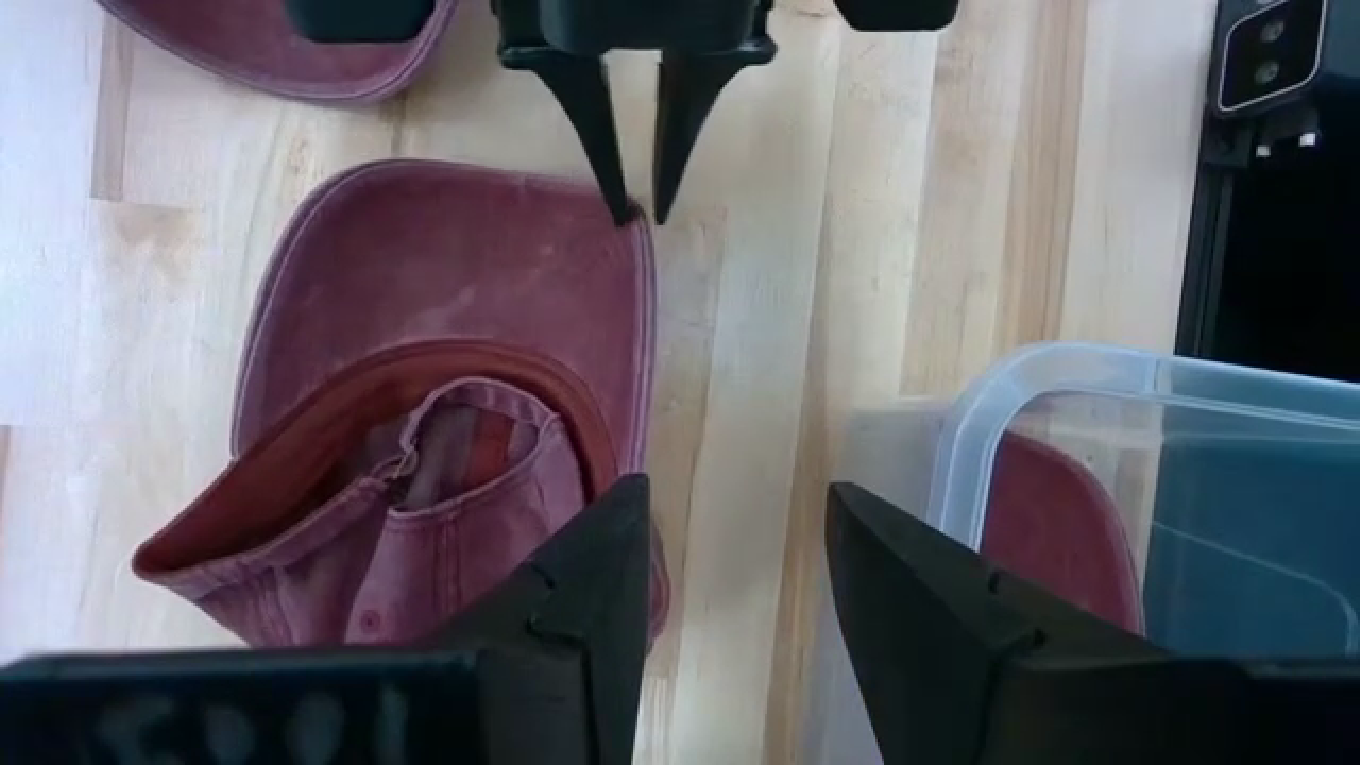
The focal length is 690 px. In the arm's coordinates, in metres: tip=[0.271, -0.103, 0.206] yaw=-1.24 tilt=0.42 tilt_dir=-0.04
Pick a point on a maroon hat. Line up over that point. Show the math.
Maroon hat: pixel (447, 383)
Where the gripper would land: (639, 449)
Gap right in the picture ≈ -0.081 m
Gap up in the picture ≈ 0.029 m
Picture right, in the arm's axes = (cos(yaw), sin(yaw)) = (cos(-1.24), sin(-1.24)) = (0.325, -0.946)
Picture up, in the arm's axes = (-sin(yaw), cos(yaw)) = (0.946, 0.325)
Move = gap right * picture right + gap up * picture up = -0.081 * (0.325, -0.946) + 0.029 * (0.946, 0.325) = (0.001, 0.086) m
New position = tip + move = (0.271, -0.103) + (0.001, 0.086) = (0.272, -0.017) m
Length of the move = sqrt(0.001^2 + 0.086^2) = 0.086 m
Lined up to begin with (within 0.02 m)? 0.086 >= 0.02, so no
